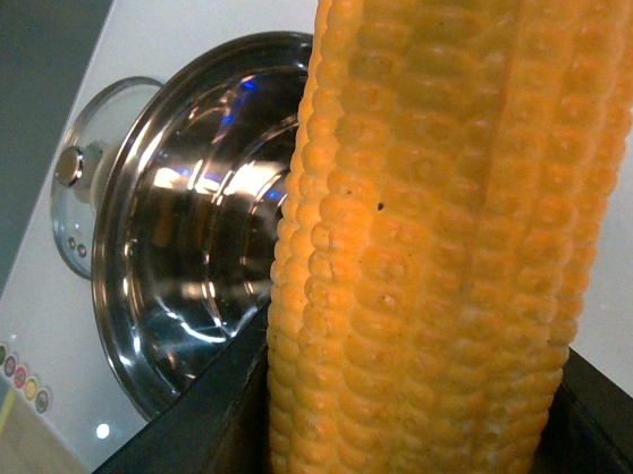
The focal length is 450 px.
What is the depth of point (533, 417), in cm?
6.7
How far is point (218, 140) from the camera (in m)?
0.343
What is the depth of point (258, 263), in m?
0.374
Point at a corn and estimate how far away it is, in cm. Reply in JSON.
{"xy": [445, 214], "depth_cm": 5.9}
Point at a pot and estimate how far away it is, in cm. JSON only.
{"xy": [184, 235], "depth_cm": 35.3}
